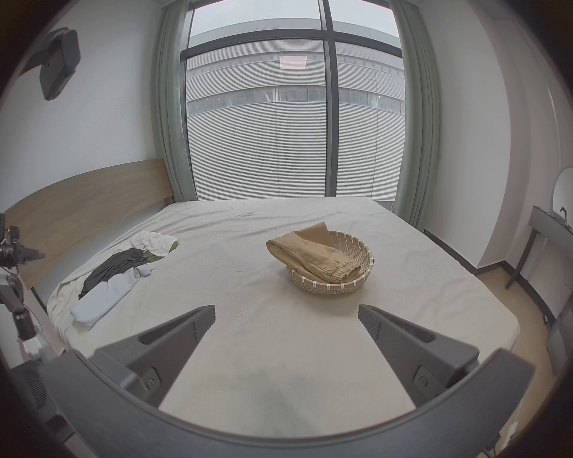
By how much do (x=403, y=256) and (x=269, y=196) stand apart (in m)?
1.249

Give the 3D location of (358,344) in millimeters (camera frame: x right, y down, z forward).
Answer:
(155, 243, 263)

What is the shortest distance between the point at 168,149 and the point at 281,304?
164.1 centimetres

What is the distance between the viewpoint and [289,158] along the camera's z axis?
54.06 inches

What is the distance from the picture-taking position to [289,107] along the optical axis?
117.4cm

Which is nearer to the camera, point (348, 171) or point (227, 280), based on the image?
point (227, 280)

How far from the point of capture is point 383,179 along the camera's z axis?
1.321 metres

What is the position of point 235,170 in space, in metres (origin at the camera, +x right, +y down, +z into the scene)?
(-0.493, -0.579, 1.406)

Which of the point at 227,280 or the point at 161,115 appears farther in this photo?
the point at 161,115

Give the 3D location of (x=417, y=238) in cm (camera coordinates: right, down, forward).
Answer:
(66.4, 4.1, 63.6)

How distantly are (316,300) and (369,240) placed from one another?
16.58 inches

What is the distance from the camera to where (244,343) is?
0.929ft

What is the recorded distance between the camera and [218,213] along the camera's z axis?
1039mm

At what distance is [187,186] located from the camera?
1.347 meters

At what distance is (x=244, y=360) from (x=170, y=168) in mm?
1668

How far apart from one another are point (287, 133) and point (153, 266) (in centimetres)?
140.4

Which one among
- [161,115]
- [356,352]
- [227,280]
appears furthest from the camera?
[161,115]

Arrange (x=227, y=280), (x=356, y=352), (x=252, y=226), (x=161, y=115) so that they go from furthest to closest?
1. (x=161, y=115)
2. (x=252, y=226)
3. (x=227, y=280)
4. (x=356, y=352)

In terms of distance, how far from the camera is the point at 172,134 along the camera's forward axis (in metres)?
1.075

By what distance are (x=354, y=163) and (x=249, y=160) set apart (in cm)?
97.5

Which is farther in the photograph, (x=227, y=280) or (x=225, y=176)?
(x=225, y=176)

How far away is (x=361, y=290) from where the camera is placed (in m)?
0.399

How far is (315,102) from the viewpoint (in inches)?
45.29
